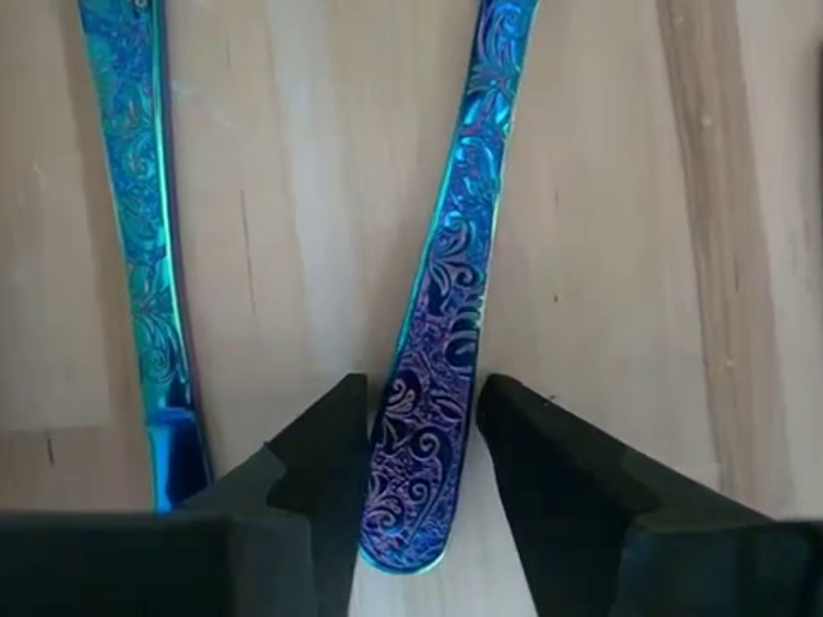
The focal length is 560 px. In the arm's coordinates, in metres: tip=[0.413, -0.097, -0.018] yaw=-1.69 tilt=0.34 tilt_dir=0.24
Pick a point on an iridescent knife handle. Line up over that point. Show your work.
Iridescent knife handle: pixel (444, 326)
Spot straight below the gripper: (433, 400)
Offset right in the picture ≈ 0.003 m
Offset up in the picture ≈ 0.015 m
Picture right, in the arm's axes = (cos(yaw), sin(yaw)) = (cos(-1.69), sin(-1.69)) = (-0.119, -0.993)
Picture up, in the arm's axes = (-sin(yaw), cos(yaw)) = (0.993, -0.119)
Move = offset right × picture right + offset up × picture up = 0.003 × (-0.119, -0.993) + 0.015 × (0.993, -0.119) = (0.015, -0.005) m
Target = tip + move = (0.413, -0.097) + (0.015, -0.005) = (0.428, -0.102) m
Distance to move = √(0.015² + (-0.005)²) = 0.016 m
Already lined up (within 0.02 m)? 0.016 < 0.02, so yes
